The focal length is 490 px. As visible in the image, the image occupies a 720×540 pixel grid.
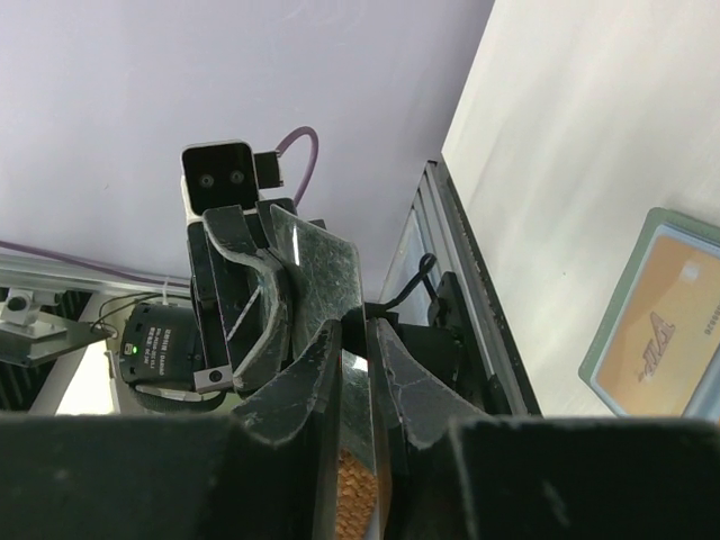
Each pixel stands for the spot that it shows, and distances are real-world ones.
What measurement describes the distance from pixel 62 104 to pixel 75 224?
0.177m

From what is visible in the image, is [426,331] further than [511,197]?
Yes

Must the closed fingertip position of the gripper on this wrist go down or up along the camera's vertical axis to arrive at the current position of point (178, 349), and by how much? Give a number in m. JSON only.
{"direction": "down", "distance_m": 0.032}

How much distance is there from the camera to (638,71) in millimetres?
278

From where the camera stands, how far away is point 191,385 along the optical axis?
0.982 feet

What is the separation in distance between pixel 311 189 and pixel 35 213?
381mm

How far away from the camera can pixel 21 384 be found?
115.54 inches

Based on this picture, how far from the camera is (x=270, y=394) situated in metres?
0.087

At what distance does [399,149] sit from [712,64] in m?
0.451

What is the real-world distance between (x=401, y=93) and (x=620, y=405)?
1.557ft

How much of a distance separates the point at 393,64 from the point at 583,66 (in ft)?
0.980

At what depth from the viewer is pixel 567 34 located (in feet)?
1.175

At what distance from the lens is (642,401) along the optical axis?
0.231m

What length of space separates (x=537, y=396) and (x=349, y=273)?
248 millimetres

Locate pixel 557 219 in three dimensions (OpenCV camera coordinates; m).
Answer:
(0.138, -0.035, 0.339)

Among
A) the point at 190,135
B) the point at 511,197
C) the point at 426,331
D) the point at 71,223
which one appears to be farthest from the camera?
the point at 71,223

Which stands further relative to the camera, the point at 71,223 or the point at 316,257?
the point at 71,223

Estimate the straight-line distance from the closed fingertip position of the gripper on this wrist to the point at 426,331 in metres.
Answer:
0.304

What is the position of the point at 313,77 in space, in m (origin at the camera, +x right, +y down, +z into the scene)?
(-0.057, -0.234, 0.589)

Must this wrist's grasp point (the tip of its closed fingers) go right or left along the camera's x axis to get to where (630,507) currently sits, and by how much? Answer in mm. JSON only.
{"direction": "right", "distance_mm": 18}

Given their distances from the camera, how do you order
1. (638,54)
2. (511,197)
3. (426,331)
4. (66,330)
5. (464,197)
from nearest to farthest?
1. (638,54)
2. (511,197)
3. (426,331)
4. (464,197)
5. (66,330)

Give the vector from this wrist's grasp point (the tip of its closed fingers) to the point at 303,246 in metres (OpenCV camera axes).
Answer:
(-0.018, -0.025, 0.018)

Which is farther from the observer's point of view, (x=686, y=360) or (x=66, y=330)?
(x=66, y=330)

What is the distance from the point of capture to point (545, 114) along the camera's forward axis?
0.374 meters

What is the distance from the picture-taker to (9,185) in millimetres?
639

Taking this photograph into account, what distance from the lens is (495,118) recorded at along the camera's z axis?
46.4 cm

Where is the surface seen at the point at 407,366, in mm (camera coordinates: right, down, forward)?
(10, 20, 102)
